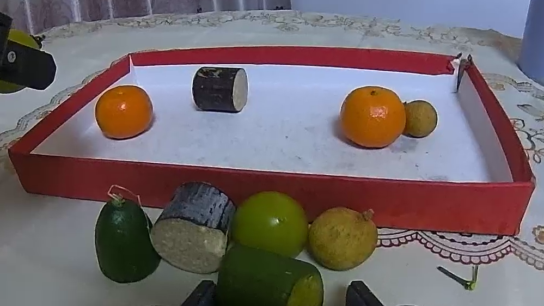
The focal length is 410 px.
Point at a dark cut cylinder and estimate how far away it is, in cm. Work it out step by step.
Location: (220, 90)
Edge pixels: (219, 112), (220, 67)
Span in pixels = √((220 - 219)² + (112 - 67)²) = 45 px
Real span ≈ 3.4 cm
Depth = focal length · real span / span in pixels = 410 · 3.4 / 45 = 31.0 cm
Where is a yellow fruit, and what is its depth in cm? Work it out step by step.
Location: (343, 238)
Edge pixels: (308, 236), (377, 241)
Span in pixels = √((377 - 308)² + (241 - 236)²) = 69 px
Real span ≈ 3.1 cm
Depth = focal length · real span / span in pixels = 410 · 3.1 / 69 = 18.4 cm
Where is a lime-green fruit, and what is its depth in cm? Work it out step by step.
Location: (270, 221)
Edge pixels: (235, 212), (307, 231)
Span in pixels = √((307 - 235)² + (231 - 212)²) = 74 px
Real span ≈ 3.2 cm
Depth = focal length · real span / span in pixels = 410 · 3.2 / 74 = 17.7 cm
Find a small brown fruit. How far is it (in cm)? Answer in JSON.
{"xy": [421, 116], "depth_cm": 26.0}
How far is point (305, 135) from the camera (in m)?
0.279
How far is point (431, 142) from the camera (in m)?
0.267
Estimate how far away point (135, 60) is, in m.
0.361
